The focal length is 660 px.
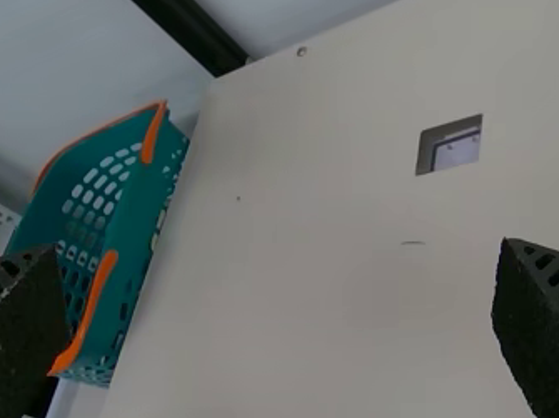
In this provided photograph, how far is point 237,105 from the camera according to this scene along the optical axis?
0.85 metres

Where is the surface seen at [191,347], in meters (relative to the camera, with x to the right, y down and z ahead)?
(-0.091, 0.143, 0.671)

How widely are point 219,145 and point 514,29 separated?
0.38 metres

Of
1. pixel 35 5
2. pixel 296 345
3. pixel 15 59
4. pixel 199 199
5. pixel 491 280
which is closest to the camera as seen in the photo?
pixel 491 280

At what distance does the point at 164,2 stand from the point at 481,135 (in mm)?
467

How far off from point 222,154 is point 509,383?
0.49 m

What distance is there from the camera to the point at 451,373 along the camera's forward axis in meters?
0.46

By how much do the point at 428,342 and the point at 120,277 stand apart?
0.41 m

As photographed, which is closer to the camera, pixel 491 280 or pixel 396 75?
pixel 491 280

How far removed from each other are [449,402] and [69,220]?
734 millimetres

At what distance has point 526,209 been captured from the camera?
19.34 inches

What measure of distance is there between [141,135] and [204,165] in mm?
179

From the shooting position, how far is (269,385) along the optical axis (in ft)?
1.88

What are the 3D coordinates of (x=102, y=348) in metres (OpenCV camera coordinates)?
(-0.202, 0.161, 0.750)

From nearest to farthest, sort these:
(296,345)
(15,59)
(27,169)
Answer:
(296,345) < (15,59) < (27,169)

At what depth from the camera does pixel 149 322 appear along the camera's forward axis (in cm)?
74.4

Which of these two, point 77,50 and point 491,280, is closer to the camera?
point 491,280

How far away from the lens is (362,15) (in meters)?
0.77

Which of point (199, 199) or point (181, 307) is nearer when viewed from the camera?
point (181, 307)

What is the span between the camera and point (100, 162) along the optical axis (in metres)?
1.03

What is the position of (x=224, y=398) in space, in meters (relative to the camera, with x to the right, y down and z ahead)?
(-0.051, 0.177, 0.601)

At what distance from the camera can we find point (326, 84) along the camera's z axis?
2.450 feet

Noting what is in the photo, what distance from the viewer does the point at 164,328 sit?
71.8cm
